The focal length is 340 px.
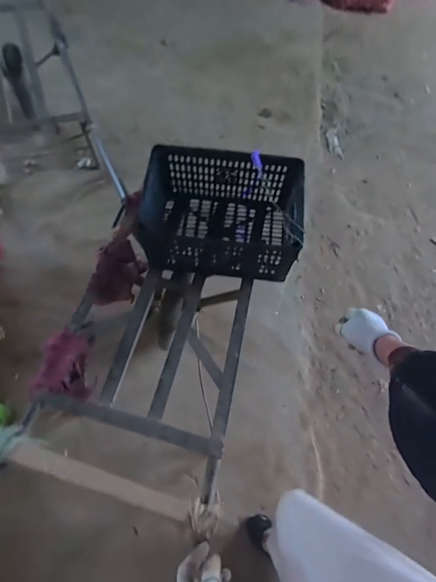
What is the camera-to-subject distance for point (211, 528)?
2.595 ft

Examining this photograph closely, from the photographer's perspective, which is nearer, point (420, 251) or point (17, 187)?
point (17, 187)

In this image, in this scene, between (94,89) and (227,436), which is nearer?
(227,436)

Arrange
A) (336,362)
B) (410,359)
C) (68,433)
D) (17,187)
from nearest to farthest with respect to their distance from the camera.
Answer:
(410,359) → (68,433) → (336,362) → (17,187)

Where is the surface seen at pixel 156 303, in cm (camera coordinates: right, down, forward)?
(-21.7, 4.2, 119.1)

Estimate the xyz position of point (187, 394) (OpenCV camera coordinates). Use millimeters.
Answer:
(-113, 382, 1247)

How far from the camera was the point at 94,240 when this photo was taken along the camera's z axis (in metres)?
1.554

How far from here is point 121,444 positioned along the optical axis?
1.346 metres

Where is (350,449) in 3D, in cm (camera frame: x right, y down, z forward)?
(51.0, 61.0, 130.4)

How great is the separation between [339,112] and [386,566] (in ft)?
8.671

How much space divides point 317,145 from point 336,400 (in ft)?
5.363

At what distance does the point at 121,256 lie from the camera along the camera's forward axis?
111.2 cm

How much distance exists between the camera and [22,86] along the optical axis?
1.690m

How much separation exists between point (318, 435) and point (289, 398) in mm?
189

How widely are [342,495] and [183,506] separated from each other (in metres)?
0.724

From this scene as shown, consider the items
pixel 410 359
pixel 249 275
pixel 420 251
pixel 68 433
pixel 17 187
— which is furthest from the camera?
pixel 420 251

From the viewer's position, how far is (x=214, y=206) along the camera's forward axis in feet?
3.751

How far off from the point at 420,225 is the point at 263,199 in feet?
4.168

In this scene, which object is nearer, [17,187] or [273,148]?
[17,187]

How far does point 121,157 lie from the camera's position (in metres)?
1.846

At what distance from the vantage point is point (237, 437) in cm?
125.1

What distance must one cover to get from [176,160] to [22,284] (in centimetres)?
94.9

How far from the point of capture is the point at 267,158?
98.5cm
